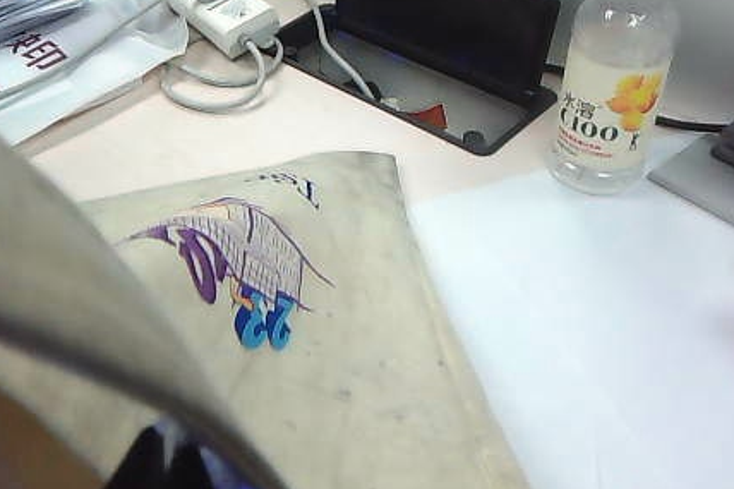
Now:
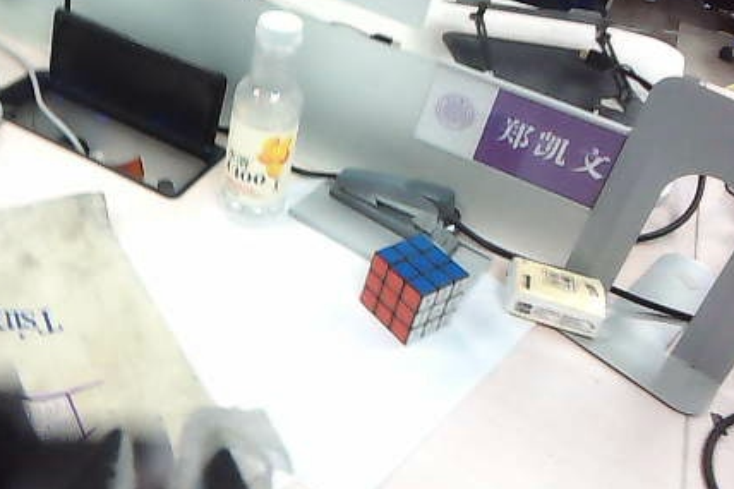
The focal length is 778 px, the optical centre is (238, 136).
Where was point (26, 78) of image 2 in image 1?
[310, 15]
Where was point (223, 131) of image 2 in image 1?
[554, 70]
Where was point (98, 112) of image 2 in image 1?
[391, 51]
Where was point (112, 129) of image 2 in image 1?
[408, 71]
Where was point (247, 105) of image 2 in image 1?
[594, 33]
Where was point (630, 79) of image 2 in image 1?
out of view
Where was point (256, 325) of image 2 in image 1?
[605, 332]
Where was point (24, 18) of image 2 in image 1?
out of view
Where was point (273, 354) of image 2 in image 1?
[632, 376]
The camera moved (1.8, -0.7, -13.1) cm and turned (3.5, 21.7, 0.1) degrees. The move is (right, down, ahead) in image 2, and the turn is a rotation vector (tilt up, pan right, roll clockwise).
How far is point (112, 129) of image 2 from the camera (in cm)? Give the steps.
Match in image 1: (408, 71)
Lens distortion: small
With the camera's turn undone = (408, 71) rotated by (-3.5, -21.7, -0.1) degrees = (109, 120)
Parallax in y = 120 - 129 = -9 px, too small to triangulate
Depth ~ 86.9 cm
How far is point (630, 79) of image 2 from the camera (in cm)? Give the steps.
Match in image 1: out of view, so can't triangulate
Depth ~ 99.1 cm
